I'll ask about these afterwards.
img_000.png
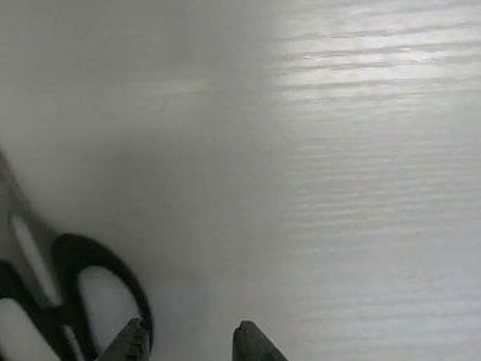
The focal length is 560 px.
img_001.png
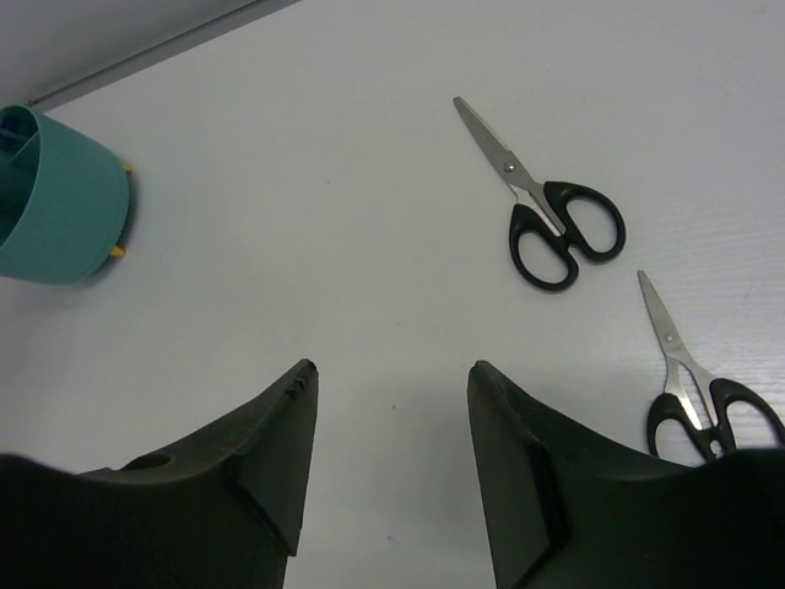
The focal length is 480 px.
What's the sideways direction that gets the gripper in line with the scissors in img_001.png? right
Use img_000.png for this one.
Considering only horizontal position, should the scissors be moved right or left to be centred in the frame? right
